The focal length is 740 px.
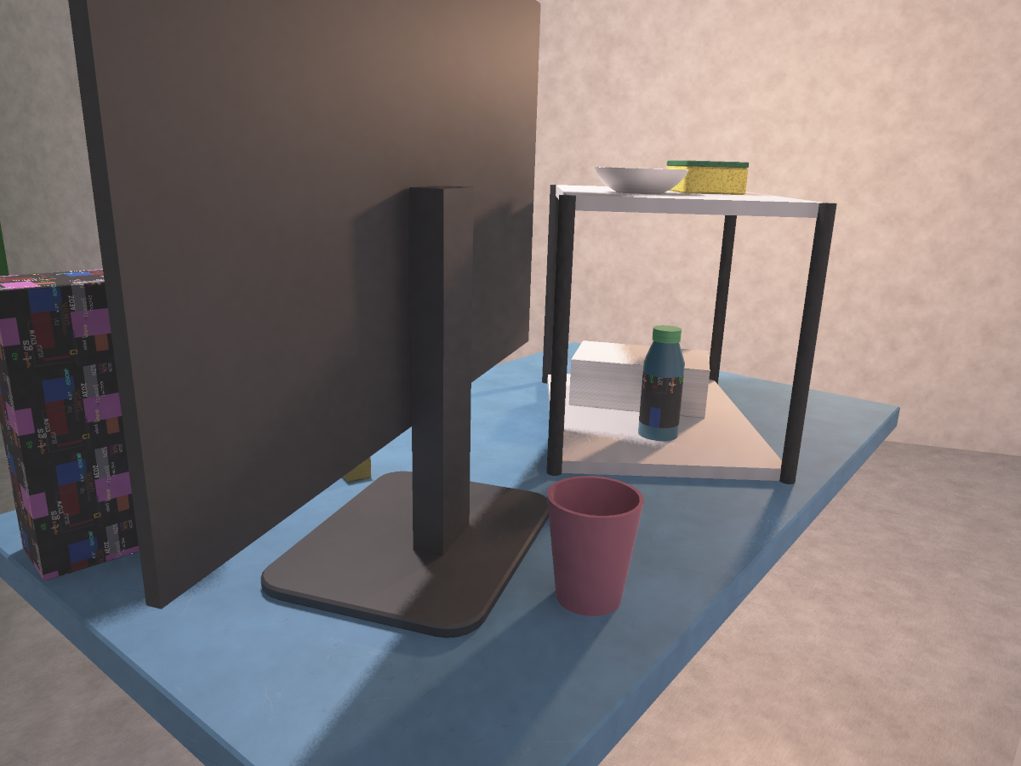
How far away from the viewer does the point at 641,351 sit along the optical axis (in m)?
0.938

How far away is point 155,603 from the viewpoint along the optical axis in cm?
31.8

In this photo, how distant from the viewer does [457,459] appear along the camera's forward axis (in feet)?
1.863

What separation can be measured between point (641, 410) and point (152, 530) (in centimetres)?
58.2

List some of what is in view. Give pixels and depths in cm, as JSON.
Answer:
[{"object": "monitor", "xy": [316, 283], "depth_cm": 40.3}, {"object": "cup", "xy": [592, 540], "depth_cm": 48.5}]

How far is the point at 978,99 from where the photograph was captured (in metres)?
2.501

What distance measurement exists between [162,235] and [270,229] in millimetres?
71

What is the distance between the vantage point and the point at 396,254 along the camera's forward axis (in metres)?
0.490

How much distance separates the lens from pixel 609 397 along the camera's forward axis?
89.8 cm

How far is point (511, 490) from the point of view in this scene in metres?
0.678

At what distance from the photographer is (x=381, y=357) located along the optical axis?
486mm

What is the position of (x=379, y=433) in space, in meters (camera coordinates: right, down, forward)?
(-0.088, 0.034, 0.495)

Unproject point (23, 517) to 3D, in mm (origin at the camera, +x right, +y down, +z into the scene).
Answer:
(-359, 99, 546)

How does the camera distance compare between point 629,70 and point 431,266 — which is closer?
point 431,266

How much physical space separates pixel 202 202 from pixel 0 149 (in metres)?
4.245

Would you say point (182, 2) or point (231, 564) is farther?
point (231, 564)

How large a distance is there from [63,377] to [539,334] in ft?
8.798
